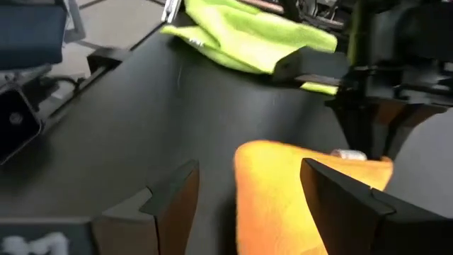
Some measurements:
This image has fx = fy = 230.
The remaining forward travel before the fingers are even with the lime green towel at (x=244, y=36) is 31.1cm.
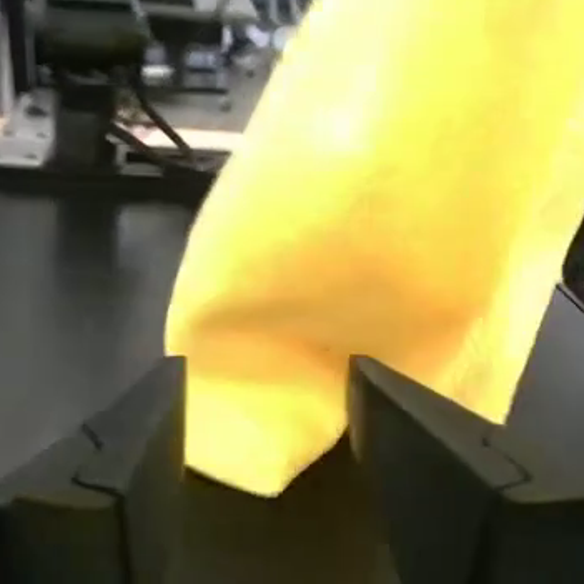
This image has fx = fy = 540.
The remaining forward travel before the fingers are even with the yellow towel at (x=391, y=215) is 3.9cm.
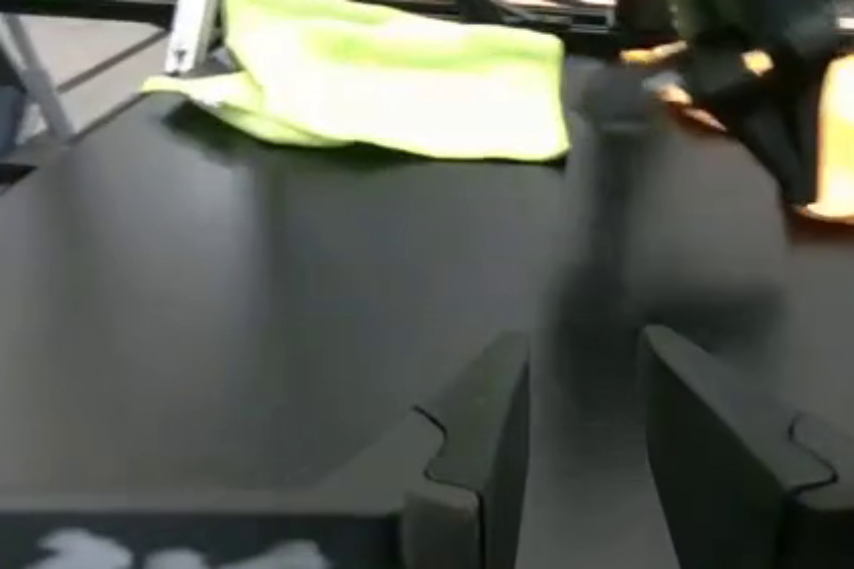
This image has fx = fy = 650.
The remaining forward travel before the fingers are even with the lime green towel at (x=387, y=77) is 39.8cm.
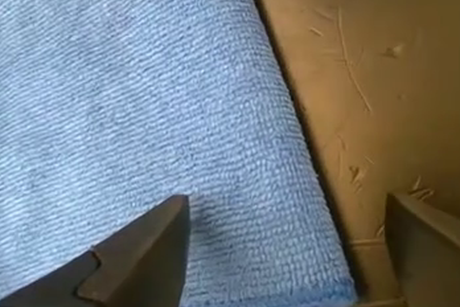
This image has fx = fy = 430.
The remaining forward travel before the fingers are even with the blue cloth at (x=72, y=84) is 3.2cm.
